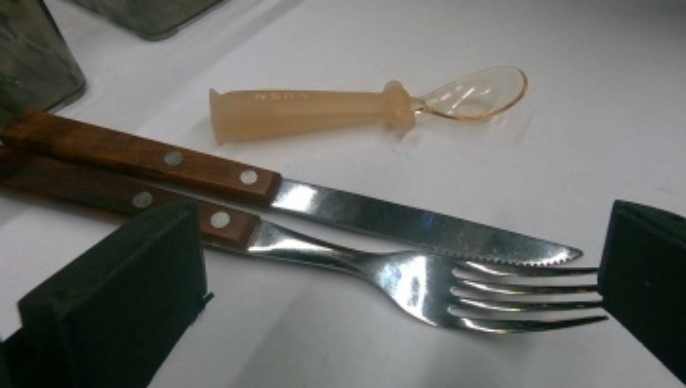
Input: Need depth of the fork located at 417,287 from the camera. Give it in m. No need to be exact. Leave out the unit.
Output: 0.13
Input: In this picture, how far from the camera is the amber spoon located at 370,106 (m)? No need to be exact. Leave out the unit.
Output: 0.16
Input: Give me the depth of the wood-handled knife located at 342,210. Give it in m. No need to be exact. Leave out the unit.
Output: 0.14
